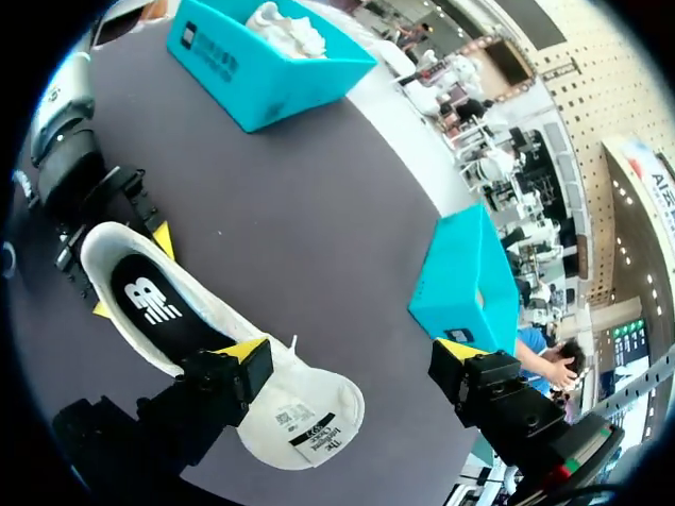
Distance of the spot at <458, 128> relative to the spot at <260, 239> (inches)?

Around 201.2 in, point to point.

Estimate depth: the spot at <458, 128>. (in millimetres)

3729 mm from the camera.

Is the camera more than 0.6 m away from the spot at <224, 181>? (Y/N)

N

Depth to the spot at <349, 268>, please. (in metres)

That's 0.345 m.

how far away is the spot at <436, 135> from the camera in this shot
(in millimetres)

Around 3130 mm.

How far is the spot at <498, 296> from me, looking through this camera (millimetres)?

Around 604 mm.

